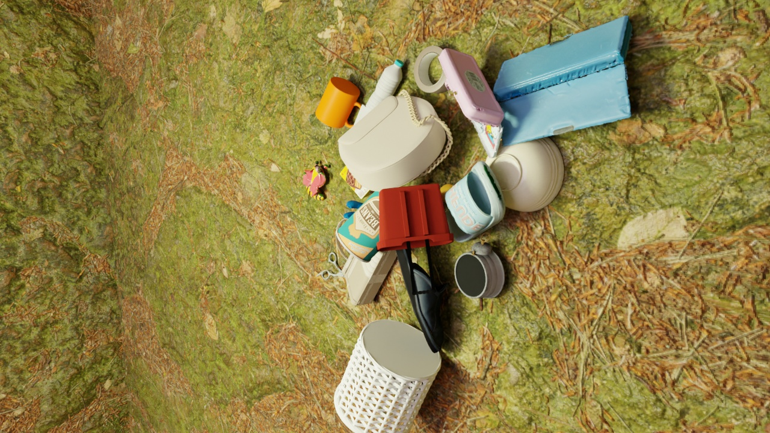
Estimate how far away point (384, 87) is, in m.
1.213
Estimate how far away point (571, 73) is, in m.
0.879
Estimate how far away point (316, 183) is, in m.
1.430
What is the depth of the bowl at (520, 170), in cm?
99.9
